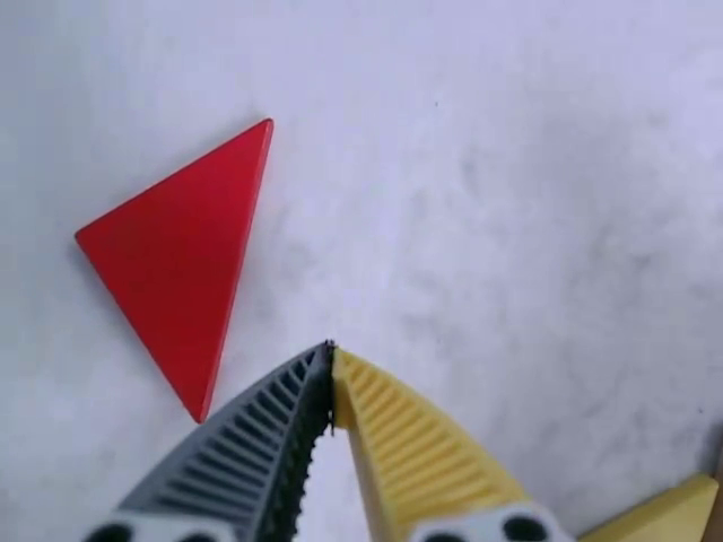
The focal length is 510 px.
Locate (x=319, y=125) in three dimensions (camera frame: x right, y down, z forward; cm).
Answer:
(-1.3, -4.6, 16.1)

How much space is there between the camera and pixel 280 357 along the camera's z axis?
0.522 feet

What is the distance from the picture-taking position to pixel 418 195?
161 millimetres

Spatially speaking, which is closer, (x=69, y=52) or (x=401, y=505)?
(x=401, y=505)

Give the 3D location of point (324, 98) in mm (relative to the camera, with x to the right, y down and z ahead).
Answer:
(-12, -55, 161)

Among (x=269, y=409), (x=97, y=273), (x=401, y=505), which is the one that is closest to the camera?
(x=401, y=505)

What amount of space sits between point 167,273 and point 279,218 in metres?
0.037

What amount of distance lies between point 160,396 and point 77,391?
25mm

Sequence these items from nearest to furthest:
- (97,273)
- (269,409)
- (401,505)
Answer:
(401,505), (269,409), (97,273)

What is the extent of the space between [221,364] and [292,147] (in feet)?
0.233

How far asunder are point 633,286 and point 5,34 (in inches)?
8.40

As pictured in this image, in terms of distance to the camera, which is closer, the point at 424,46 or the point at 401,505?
the point at 401,505

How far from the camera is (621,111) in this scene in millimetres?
164

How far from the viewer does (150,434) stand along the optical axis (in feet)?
0.516

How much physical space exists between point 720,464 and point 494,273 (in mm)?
94

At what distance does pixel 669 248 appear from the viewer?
163 millimetres

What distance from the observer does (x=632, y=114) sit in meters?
0.164

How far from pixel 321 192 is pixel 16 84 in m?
0.101

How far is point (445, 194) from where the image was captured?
16.2 cm

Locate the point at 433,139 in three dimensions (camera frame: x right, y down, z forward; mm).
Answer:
(23, -42, 162)

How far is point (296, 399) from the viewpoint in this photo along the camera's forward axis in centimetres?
10.4

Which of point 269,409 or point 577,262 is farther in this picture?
point 577,262

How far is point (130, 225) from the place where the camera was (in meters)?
0.148
